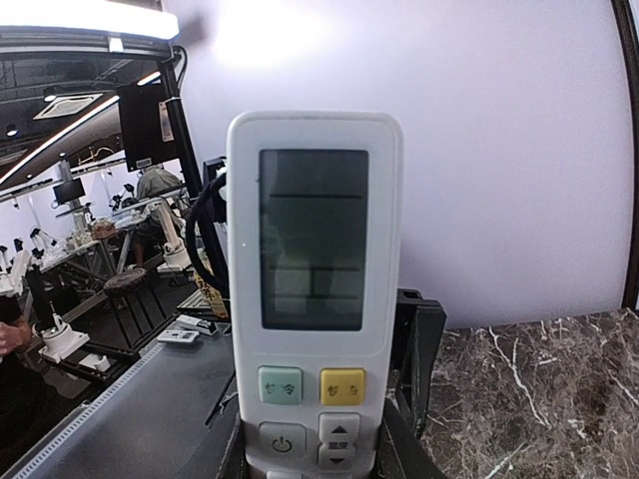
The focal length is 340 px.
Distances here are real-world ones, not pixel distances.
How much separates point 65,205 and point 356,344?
141.93 inches

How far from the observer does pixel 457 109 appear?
568mm

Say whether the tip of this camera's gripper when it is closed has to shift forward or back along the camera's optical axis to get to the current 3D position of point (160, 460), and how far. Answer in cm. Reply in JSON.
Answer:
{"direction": "forward", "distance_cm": 37.9}

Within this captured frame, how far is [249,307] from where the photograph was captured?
0.073 m

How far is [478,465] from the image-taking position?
360mm

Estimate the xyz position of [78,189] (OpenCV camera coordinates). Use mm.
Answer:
(-2322, -513, 2869)

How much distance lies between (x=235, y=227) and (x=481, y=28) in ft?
2.192

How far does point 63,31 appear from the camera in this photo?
1.280 feet

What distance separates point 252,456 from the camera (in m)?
0.078

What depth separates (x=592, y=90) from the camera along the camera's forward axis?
18.05 inches

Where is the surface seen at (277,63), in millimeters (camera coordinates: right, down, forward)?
(-68, -367, 645)

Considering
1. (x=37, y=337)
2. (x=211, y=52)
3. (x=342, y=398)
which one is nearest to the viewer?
(x=342, y=398)

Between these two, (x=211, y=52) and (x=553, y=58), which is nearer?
(x=553, y=58)

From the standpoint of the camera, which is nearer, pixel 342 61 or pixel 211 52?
pixel 342 61

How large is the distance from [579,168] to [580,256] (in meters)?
0.190

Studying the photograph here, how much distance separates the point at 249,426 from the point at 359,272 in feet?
0.160

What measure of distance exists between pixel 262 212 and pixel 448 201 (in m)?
0.635

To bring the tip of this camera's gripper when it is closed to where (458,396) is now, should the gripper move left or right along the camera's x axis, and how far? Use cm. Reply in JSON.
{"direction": "right", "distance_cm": 24.8}

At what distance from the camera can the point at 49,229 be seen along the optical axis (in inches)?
108.86

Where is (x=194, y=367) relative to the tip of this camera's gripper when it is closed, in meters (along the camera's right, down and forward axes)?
(-0.273, 0.248, 0.645)

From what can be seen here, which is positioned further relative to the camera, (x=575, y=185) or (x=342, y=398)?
(x=575, y=185)

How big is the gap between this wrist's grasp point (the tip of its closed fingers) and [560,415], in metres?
0.523

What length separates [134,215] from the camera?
130.80 inches

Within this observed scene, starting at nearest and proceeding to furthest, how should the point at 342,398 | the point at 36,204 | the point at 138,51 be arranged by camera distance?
1. the point at 342,398
2. the point at 138,51
3. the point at 36,204

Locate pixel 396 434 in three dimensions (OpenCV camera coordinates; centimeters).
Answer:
(2.1, 4.7, 7.2)

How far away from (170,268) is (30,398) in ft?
2.652

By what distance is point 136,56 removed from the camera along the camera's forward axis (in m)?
0.590
